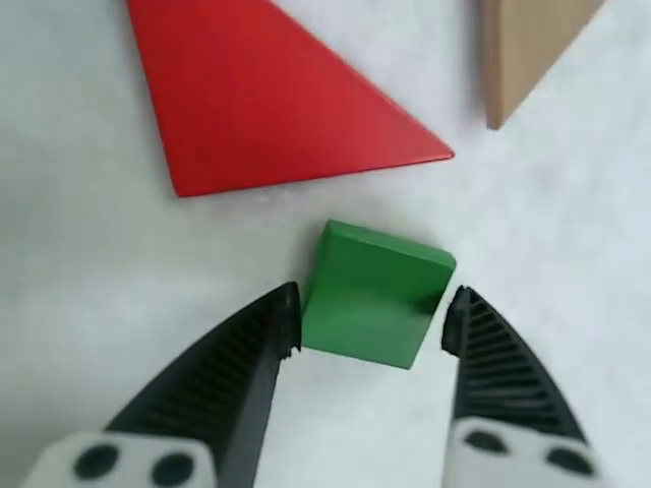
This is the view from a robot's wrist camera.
What's the depth of the green square @ column 375, row 293 in this frame?
Approx. 11.6 centimeters
What's farther from the viewpoint: point column 426, row 282 or point column 513, row 377?
Point column 426, row 282
How far is point column 491, row 130 from me, looking through this camera?
Approx. 11.3 centimeters
distance from camera to point column 433, row 327?
Approx. 13.0 centimeters
